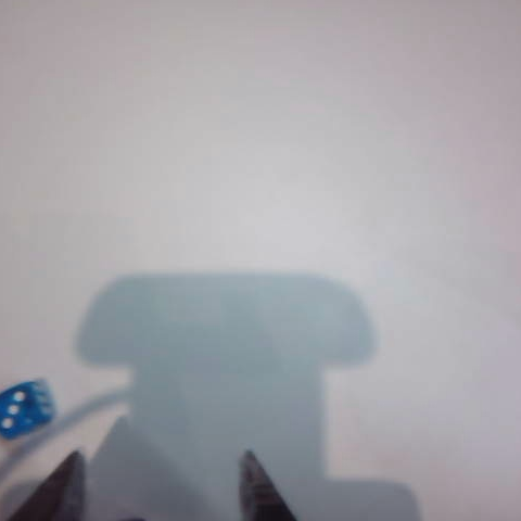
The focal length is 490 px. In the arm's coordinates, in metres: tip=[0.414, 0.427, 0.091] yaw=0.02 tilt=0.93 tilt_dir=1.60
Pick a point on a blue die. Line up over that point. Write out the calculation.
Blue die: pixel (23, 407)
Going straight down, the gripper lands at: (179, 452)
Gap right in the image ≈ -0.040 m
Gap up in the image ≈ 0.010 m
Image right, in the arm's axes = (cos(yaw), sin(yaw)) = (cos(0.02), sin(0.02)) = (1.000, 0.020)
Image up, in the arm's axes = (-sin(yaw), cos(yaw)) = (-0.020, 1.000)
Move = gap right * image right + gap up * image up = -0.040 * (1.000, 0.020) + 0.010 * (-0.020, 1.000) = (-0.040, 0.009) m
New position = tip + move = (0.414, 0.427) + (-0.040, 0.009) = (0.374, 0.436) m
Length of the move = sqrt((-0.040)^2 + 0.009^2) = 0.041 m
Lined up before moving (within 0.02 m)? 0.041 >= 0.02, so no
